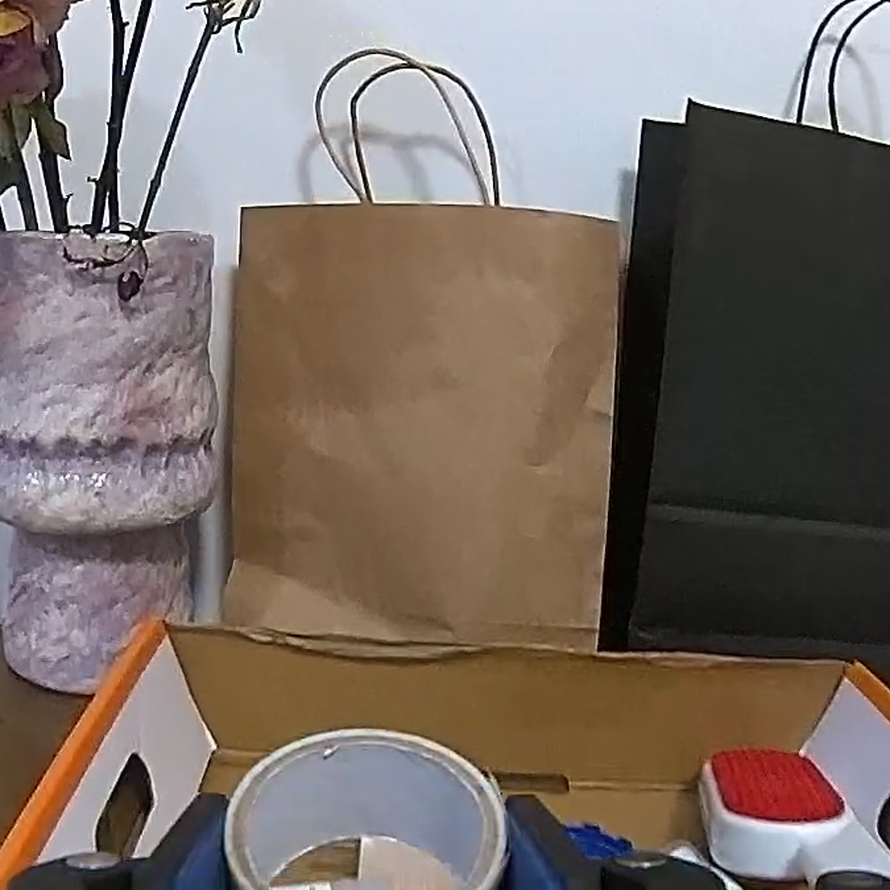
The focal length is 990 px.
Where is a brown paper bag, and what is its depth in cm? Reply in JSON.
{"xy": [423, 364], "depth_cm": 49.6}
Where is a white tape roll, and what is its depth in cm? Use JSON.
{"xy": [327, 787], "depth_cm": 15.9}
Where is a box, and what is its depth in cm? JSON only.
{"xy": [613, 740], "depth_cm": 44.0}
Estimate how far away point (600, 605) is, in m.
0.505
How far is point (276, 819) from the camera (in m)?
0.154
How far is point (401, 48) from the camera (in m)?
0.502
